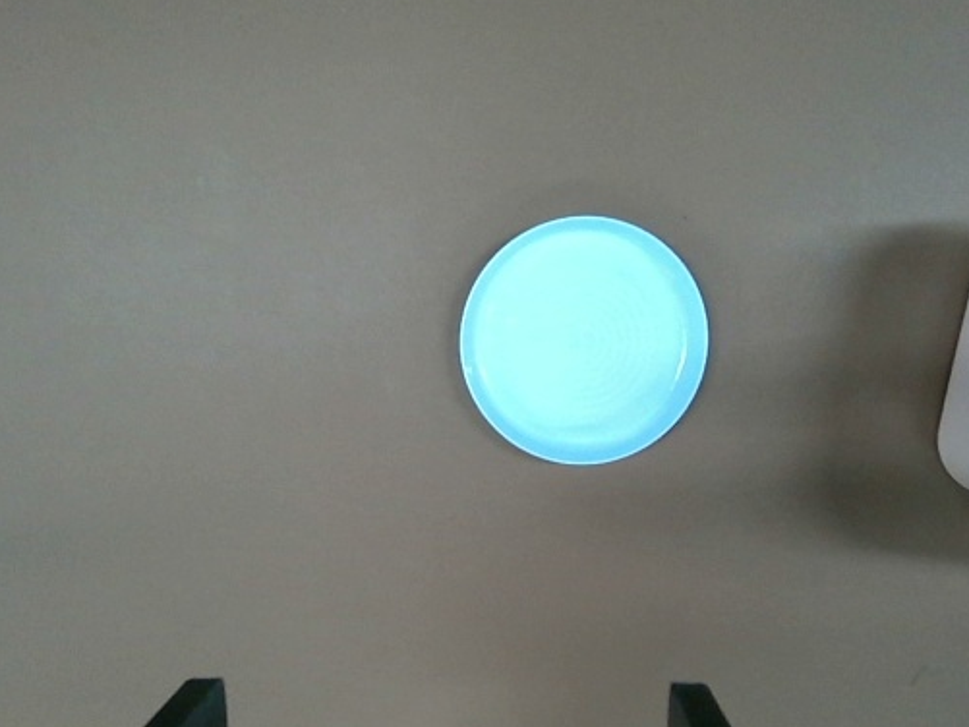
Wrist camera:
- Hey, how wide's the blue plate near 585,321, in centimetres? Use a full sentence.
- From the image, the width of the blue plate near 585,321 is estimated at 18.6 centimetres.
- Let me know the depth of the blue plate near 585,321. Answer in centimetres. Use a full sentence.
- The camera is separated from the blue plate near 585,321 by 57.8 centimetres.
